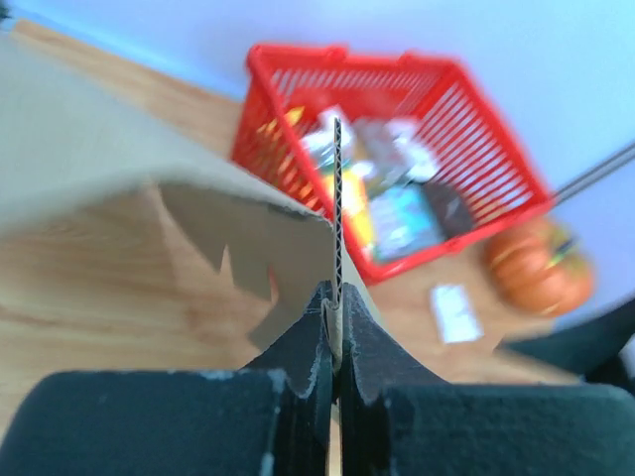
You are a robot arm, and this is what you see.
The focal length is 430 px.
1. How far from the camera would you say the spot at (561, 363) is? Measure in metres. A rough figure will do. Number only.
0.33
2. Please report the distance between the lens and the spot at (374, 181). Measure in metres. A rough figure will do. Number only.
0.71
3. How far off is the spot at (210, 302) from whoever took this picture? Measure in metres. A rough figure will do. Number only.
0.59
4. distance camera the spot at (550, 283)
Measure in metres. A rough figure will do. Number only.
0.79
